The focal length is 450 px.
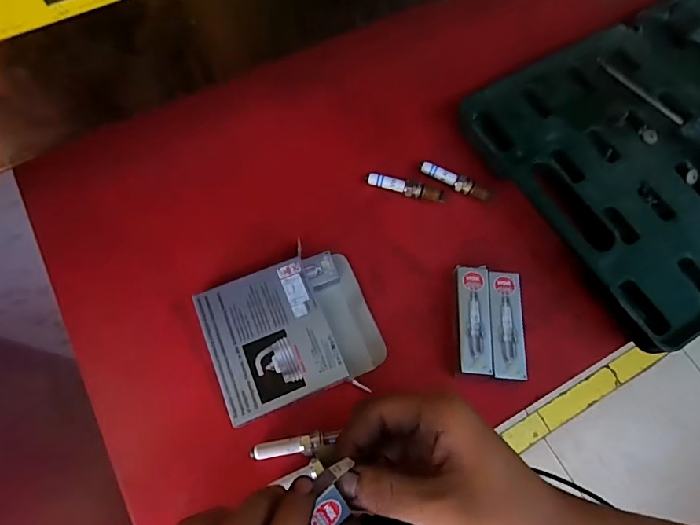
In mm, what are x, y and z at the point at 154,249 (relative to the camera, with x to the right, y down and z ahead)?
(-157, -10, 357)

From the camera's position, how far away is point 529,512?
0.804ft

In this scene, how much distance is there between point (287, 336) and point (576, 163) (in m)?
0.296

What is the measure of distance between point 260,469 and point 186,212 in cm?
20.9

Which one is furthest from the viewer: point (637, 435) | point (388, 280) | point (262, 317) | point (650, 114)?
point (637, 435)

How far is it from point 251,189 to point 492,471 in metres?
0.280

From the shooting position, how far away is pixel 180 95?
1.296 ft

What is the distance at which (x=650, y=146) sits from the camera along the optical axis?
15.98 inches

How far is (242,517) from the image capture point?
0.211 m

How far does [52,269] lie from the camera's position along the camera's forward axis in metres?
0.364

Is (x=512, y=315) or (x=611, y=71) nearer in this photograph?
(x=512, y=315)

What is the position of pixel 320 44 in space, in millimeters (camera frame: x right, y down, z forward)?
(-31, -225, 459)

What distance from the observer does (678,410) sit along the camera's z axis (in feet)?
4.990

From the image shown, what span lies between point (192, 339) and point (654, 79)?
487 millimetres

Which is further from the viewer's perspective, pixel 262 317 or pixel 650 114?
pixel 650 114

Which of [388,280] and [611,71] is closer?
[388,280]

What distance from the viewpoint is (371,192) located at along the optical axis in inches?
15.72

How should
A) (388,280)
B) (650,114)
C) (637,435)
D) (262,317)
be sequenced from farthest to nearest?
(637,435), (650,114), (388,280), (262,317)

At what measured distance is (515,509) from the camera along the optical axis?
24.1 cm

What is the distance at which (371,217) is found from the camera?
392 mm

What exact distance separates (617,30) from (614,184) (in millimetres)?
178

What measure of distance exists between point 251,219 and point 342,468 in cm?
21.6

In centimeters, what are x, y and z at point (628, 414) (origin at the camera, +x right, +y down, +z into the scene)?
(94.9, 51.7, 151.6)
